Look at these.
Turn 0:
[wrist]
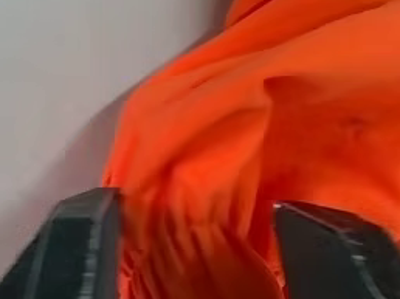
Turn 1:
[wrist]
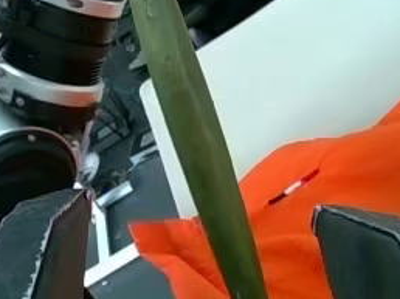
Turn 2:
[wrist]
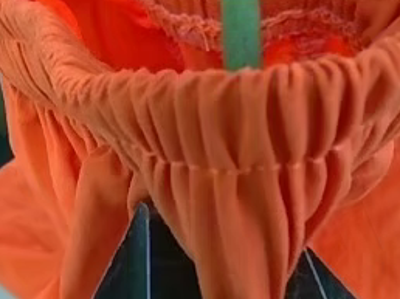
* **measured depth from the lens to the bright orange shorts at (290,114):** 59mm.
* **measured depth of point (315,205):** 66mm.
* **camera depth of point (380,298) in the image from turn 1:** 82mm.
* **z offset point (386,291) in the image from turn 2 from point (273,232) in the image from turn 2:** 49mm.
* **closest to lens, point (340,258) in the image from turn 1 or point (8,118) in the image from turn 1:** Point (340,258) in the image from turn 1.
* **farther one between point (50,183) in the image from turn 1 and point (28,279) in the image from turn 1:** Point (50,183) in the image from turn 1.
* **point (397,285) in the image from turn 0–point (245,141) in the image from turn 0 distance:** 42mm.
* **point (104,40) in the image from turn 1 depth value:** 322mm.
